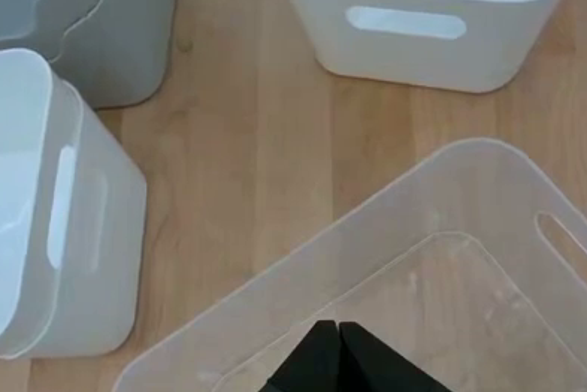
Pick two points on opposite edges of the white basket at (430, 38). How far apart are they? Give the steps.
Actual size ~ 11.4 cm
Edge pixels: (312, 41), (533, 41)
Size in pixels = 533 - 312 = 221 px
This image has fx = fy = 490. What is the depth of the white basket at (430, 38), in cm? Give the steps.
Distance = focal length * actual size / size in pixels = 490 * 11.4 / 221 = 25.3 cm
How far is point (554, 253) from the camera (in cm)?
25.1
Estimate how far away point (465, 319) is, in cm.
25.3
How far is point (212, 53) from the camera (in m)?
0.33
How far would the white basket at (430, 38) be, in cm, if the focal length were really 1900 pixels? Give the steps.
Distance = focal length * actual size / size in pixels = 1900 * 11.4 / 221 = 98.0 cm
